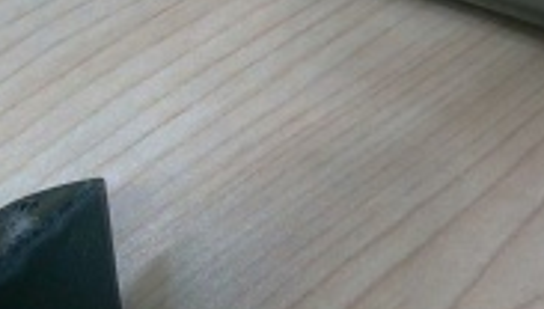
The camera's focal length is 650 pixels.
Q1. As seen in the photo, which lies farther from the camera: the point at (63, 286) or the point at (99, 66)? Reply in plain English.
A1. The point at (99, 66) is deeper.

Q2. Estimate the distance between the camera and the point at (301, 265). (in m) A rough figure will do. Reply in plain English.
A2. The point at (301, 265) sits about 0.10 meters away.

Q3. Depth estimate for the point at (328, 254), please. (in m) A rough figure will do. Reply in plain English.
A3. Roughly 0.10 meters.

